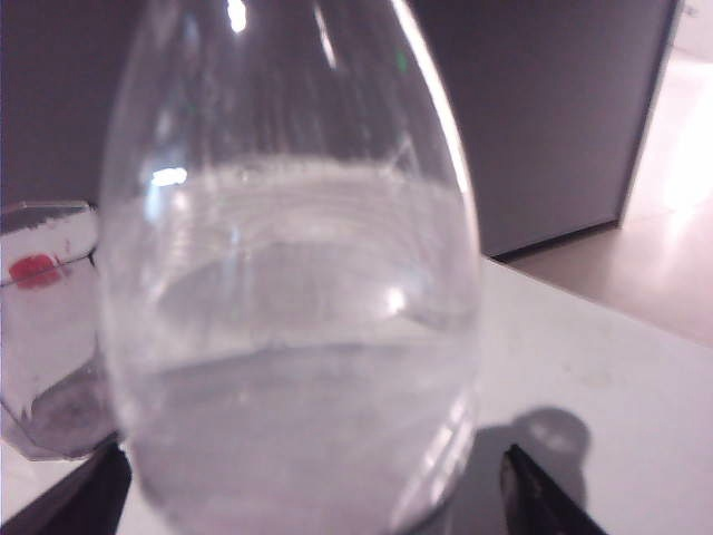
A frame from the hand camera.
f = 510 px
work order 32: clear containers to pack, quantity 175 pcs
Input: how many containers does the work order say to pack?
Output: 175 pcs
Input: How far from the camera would you say the spot at pixel (555, 62) is?
Output: approx. 158.9 cm
Input: Find the distance between the spot at pixel (86, 366) and the point at (312, 479).
Output: approx. 11.4 cm
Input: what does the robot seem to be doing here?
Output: it looks like it's grasping or about to grasp a clear container.
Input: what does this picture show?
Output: it's a close-up of a clear, rounded container between dark gripper tips on a white surface, with another see-through container behind it.
Input: Depth estimate for the point at (312, 479), please.
Output: approx. 23.3 cm
Input: Give me the depth of the spot at pixel (86, 366).
Output: approx. 22.9 cm
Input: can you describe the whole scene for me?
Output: a clear, rounded container fills most of the view, sitting on a white surface with dark gripper tips on either side near the bottom. behind it to the left is another clear, angular container with a red spot on it. a dark grey panel stands in the background, with a shiny pale floor off to the right.
